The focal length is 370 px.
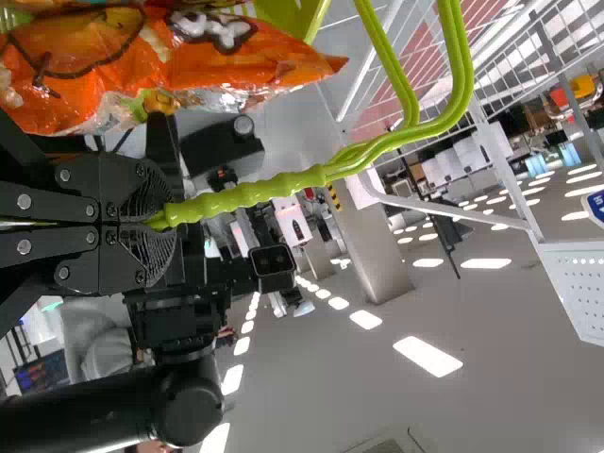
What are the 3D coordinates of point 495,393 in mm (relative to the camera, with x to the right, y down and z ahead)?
(1422, 1246, 2683)

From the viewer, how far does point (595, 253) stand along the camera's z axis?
546 mm

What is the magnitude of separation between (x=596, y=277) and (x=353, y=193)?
18.964ft

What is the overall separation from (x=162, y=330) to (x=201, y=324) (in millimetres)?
41

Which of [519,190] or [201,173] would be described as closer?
[519,190]

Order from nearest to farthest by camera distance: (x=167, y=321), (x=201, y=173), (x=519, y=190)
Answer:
(x=167, y=321), (x=519, y=190), (x=201, y=173)

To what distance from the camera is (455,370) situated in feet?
10.343

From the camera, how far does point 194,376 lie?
1.337ft

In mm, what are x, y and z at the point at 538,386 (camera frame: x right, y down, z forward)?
(1666, 1152, 2578)

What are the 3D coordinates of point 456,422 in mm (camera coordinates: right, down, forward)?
(1078, 1389, 2554)

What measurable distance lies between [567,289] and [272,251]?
1.779 feet

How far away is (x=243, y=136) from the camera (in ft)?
8.988

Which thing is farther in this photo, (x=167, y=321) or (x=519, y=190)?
(x=519, y=190)

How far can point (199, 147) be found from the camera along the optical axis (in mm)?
2749

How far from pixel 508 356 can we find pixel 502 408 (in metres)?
0.653

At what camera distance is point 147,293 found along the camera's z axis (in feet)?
1.218

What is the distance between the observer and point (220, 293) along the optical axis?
38.3 cm

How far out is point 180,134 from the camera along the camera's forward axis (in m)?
2.696

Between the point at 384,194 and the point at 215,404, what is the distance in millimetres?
437

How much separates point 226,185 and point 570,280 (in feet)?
8.640

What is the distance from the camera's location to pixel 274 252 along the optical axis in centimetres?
41.9

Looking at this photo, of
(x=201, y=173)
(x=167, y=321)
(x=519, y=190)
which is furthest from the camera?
(x=201, y=173)
